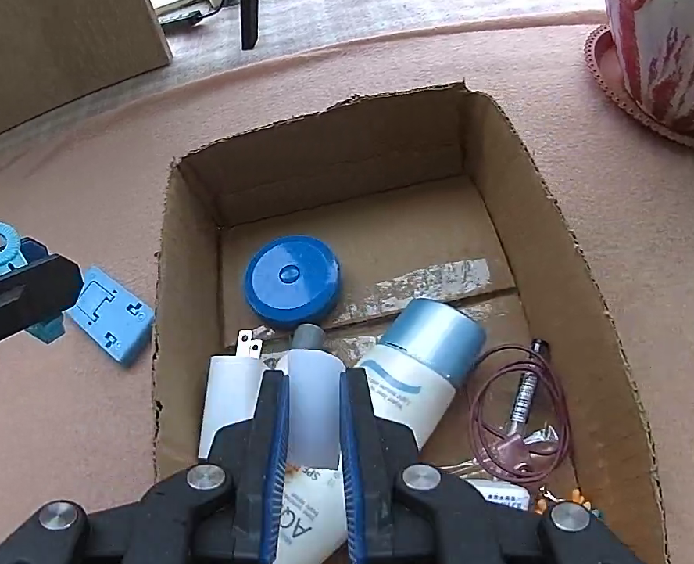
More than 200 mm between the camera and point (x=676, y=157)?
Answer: Yes
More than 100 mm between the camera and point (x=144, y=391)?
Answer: Yes
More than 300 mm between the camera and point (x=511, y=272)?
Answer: No
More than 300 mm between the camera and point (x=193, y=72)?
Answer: Yes
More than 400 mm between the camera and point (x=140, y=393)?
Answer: No
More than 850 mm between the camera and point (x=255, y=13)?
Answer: No
